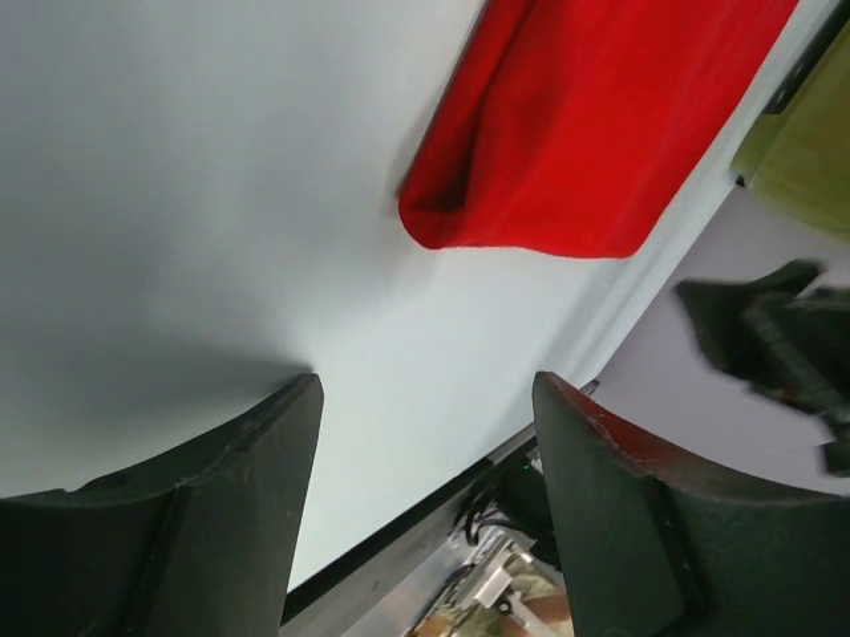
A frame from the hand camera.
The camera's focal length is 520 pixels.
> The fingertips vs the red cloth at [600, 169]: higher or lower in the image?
lower
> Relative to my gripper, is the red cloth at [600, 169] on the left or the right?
right
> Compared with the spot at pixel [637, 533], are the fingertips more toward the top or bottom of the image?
top
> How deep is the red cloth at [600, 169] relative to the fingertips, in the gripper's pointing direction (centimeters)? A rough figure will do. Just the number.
8
